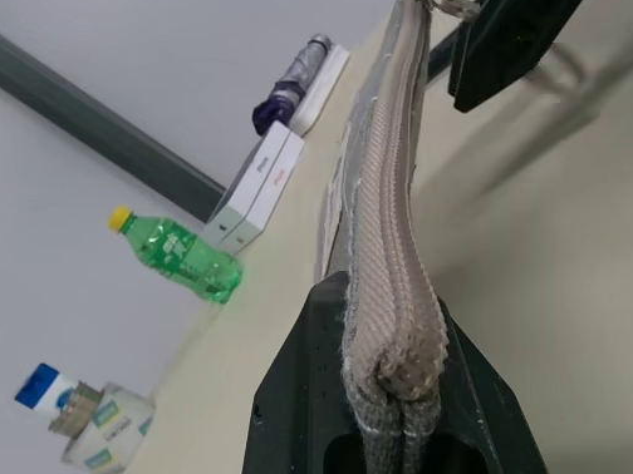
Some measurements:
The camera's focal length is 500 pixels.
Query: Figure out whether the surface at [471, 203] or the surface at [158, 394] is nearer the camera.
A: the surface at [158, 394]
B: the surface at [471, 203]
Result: B
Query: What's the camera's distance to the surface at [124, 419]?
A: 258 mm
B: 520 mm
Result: B
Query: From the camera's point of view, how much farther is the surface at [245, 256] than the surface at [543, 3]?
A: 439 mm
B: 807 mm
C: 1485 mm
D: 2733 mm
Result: A
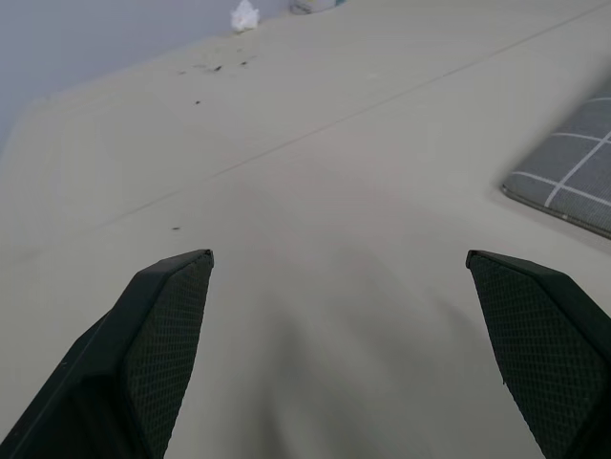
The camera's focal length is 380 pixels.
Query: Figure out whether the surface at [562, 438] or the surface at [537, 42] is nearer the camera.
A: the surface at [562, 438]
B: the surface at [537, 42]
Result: A
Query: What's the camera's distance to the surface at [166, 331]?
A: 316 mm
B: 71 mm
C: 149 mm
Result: B
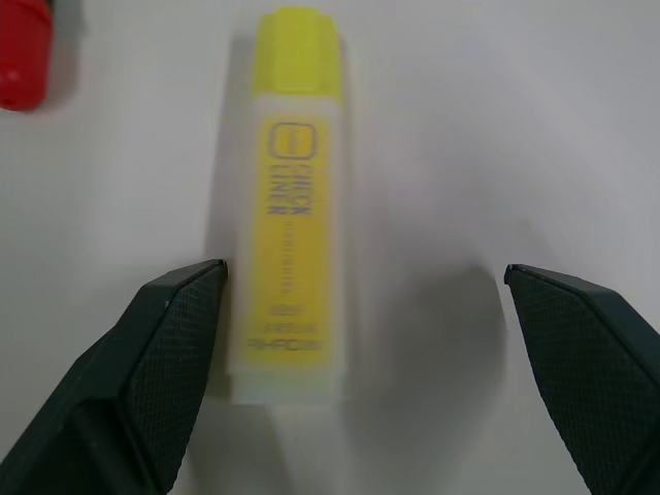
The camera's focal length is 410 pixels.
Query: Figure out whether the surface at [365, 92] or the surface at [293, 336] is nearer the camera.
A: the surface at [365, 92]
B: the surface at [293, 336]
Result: B
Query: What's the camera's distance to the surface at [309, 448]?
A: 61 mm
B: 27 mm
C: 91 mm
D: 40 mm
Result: C
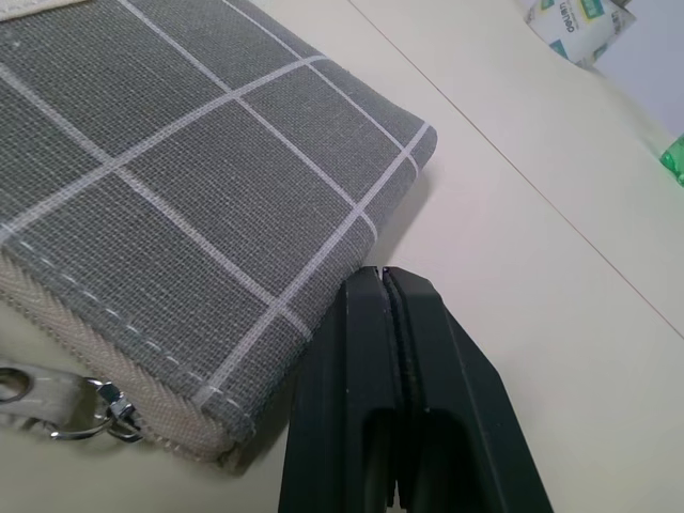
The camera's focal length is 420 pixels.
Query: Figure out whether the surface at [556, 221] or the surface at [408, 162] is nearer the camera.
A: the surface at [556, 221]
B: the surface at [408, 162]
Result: B
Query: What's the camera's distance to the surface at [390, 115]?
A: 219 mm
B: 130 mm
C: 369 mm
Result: B
